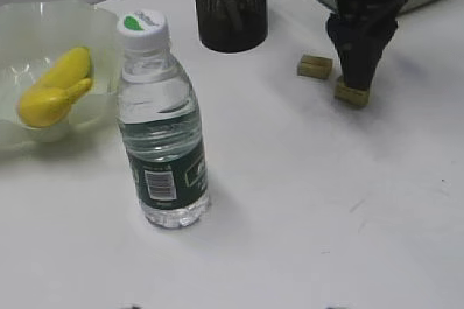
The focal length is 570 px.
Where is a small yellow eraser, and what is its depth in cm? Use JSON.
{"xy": [313, 65], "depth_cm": 58.2}
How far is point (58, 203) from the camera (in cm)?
49.4
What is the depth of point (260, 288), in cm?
42.0
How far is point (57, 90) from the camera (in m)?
0.472
